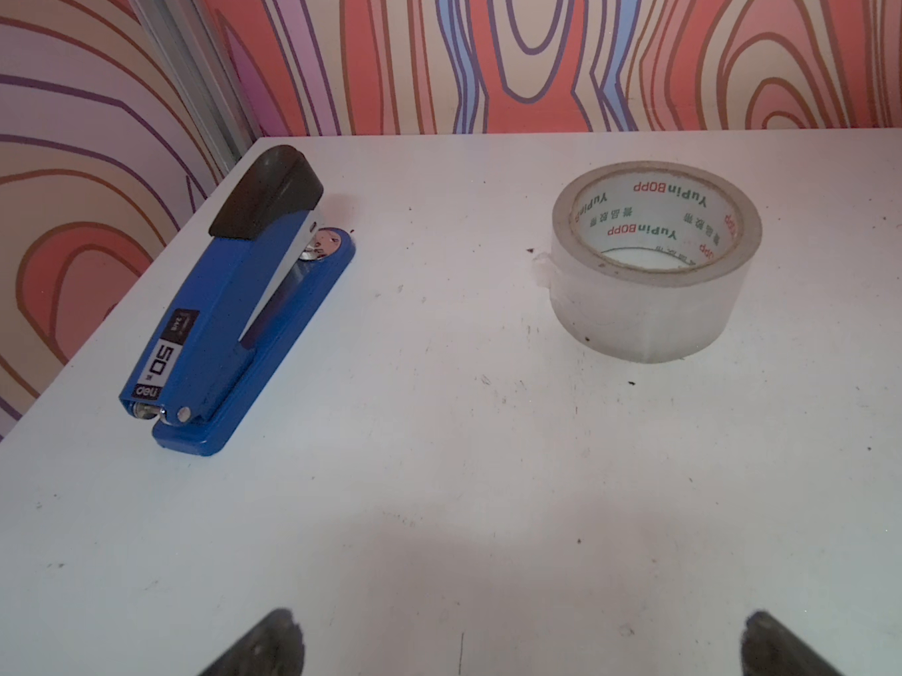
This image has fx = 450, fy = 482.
1. Would it be wrong to deny that the tape roll is to the left of the blue stapler, from the camera's perspective?
A: no
B: yes
A
2. If you stood in front of the camera facing into its lens, which hand would be on the side of the blue stapler: left or right?
A: left
B: right
B
